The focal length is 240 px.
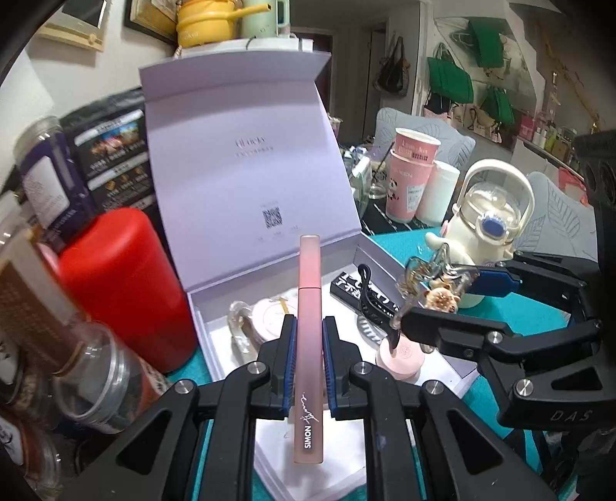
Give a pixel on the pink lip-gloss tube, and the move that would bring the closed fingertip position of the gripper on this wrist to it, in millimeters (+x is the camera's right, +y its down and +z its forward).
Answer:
(308,328), offset (1, -2, -19)

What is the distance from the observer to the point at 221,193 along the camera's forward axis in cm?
22.0

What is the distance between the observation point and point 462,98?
119.7 centimetres

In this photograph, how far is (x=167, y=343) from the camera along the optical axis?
18.1 cm

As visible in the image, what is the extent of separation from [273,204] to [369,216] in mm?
262

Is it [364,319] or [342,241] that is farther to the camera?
[342,241]

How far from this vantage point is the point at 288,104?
0.244 metres

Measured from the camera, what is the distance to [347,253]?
1.004 ft

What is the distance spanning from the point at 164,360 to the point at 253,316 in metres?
0.102

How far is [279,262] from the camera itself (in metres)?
0.252

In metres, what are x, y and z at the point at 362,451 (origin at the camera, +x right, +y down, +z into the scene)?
(0.048, 0.167, 0.153)

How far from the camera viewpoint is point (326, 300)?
280 millimetres

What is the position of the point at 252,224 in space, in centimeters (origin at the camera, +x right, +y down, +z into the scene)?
(-5.5, -3.7, 23.6)

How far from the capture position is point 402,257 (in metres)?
0.344

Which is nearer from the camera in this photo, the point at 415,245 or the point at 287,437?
the point at 287,437

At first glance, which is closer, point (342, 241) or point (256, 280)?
point (256, 280)

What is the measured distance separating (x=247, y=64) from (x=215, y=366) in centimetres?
31.1

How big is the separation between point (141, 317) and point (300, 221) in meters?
0.187
